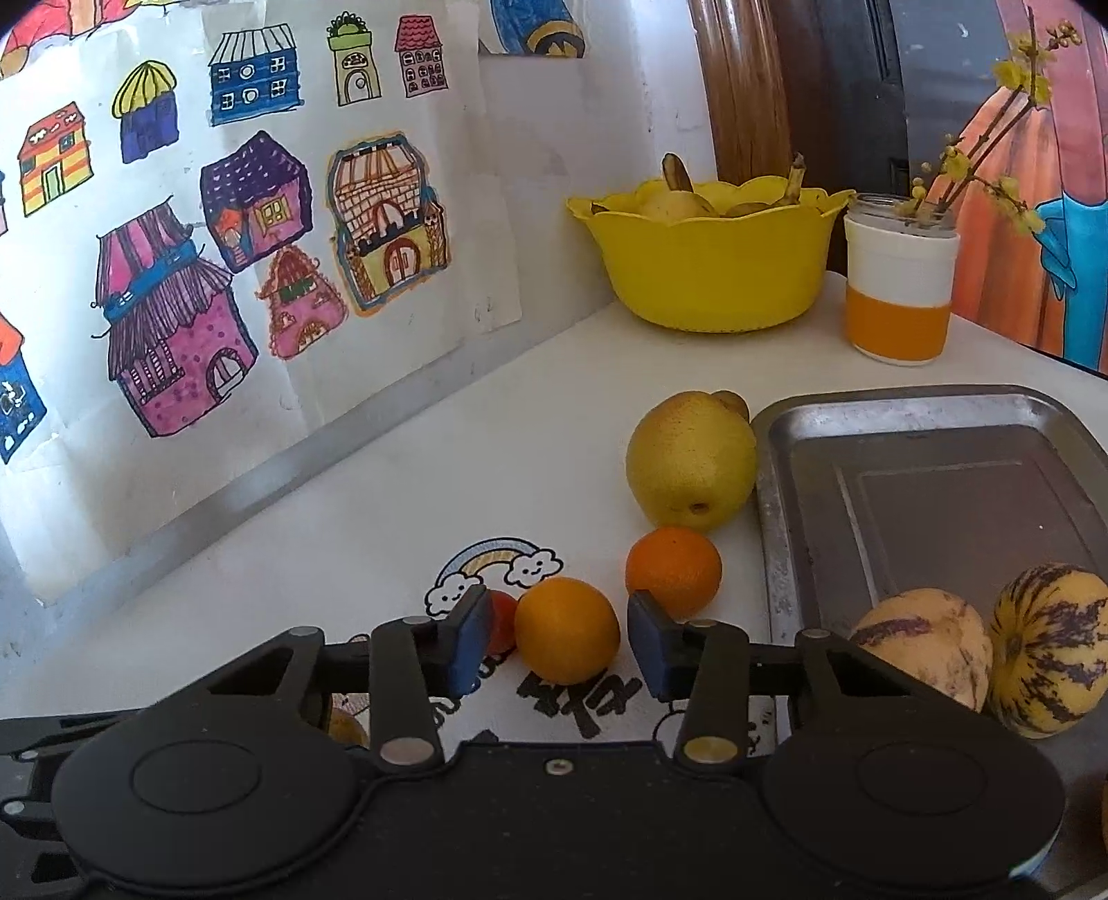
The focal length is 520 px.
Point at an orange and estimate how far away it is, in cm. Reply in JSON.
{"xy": [567, 626], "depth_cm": 14.7}
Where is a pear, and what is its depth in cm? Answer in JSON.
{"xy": [690, 451], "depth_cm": 17.7}
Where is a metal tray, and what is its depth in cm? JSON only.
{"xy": [955, 489], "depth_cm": 18.7}
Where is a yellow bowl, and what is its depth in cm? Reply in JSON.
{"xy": [748, 273], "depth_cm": 29.1}
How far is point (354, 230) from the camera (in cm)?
25.0
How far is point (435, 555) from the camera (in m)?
0.22
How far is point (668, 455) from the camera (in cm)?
18.1
